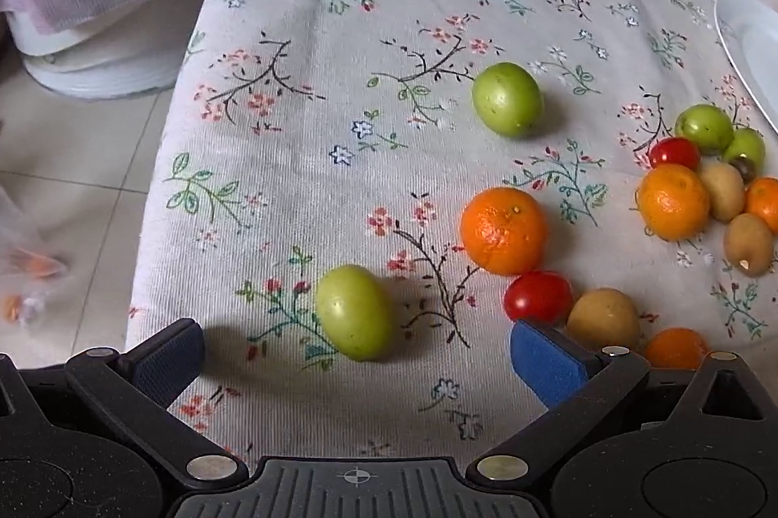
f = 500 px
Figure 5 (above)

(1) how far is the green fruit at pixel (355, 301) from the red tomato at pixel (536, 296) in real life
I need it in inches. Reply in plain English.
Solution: That's roughly 2.5in.
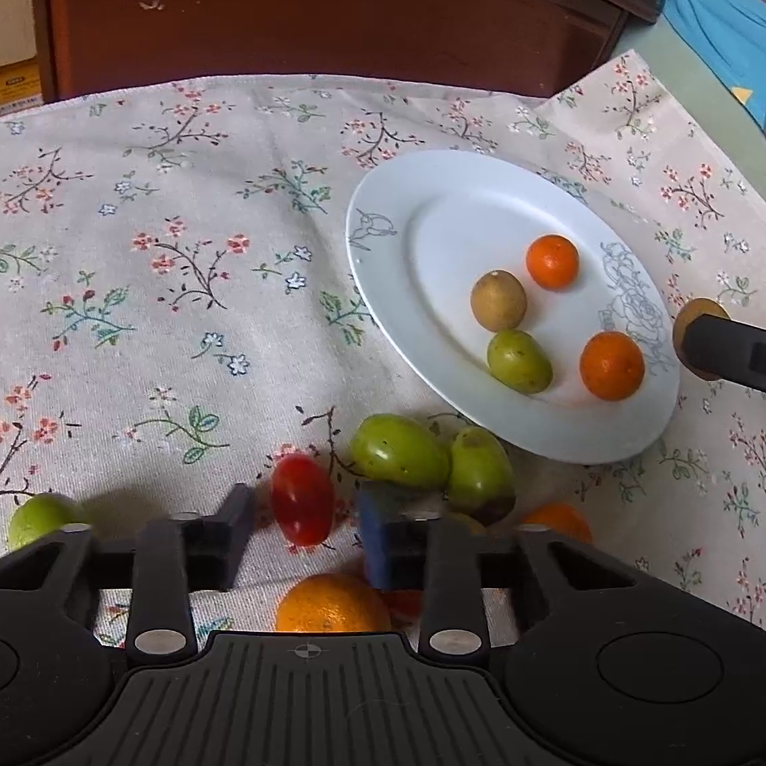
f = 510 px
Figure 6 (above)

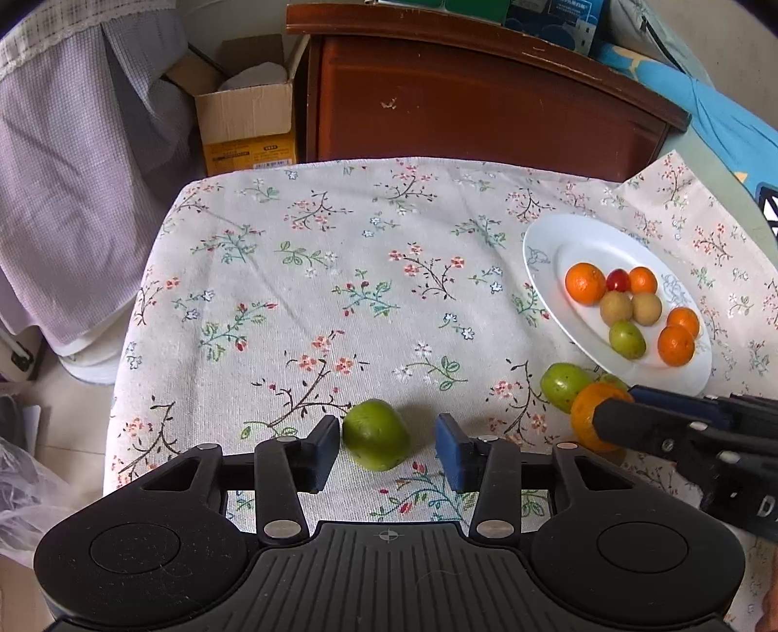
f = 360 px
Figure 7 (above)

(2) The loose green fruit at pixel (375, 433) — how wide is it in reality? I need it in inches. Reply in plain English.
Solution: About 1.0in.
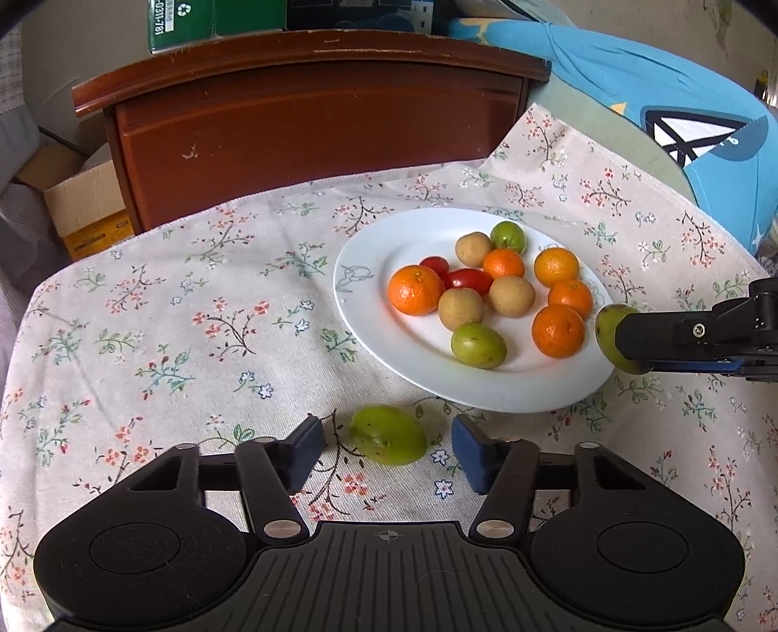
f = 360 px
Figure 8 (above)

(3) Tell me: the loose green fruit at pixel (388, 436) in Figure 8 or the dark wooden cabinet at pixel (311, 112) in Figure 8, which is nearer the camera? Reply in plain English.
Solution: Going with the loose green fruit.
